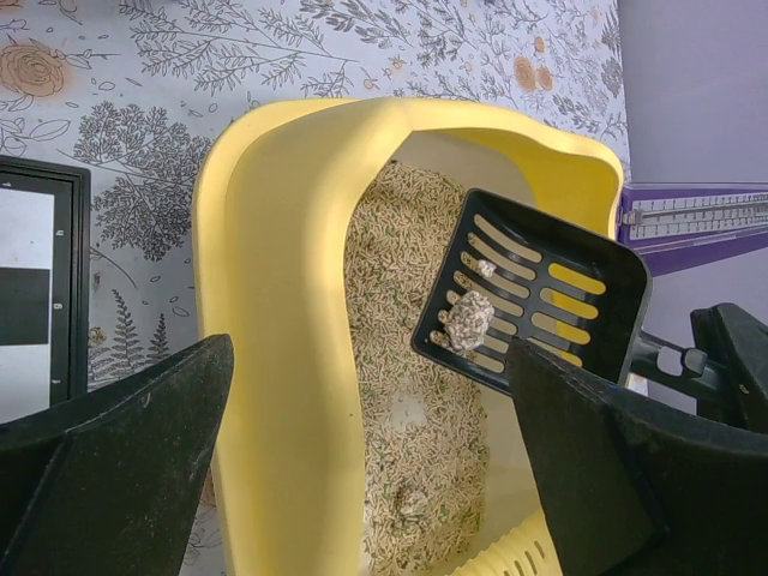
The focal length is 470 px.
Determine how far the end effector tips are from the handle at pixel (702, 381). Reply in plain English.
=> Distance from the claw tips to the handle at pixel (702, 381) is estimated at 19.9 centimetres.
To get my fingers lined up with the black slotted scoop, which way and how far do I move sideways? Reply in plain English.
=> Centering the tool tip on the black slotted scoop calls for a sideways translation of 10.9 centimetres right.
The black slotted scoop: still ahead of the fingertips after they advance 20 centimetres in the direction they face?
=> nope
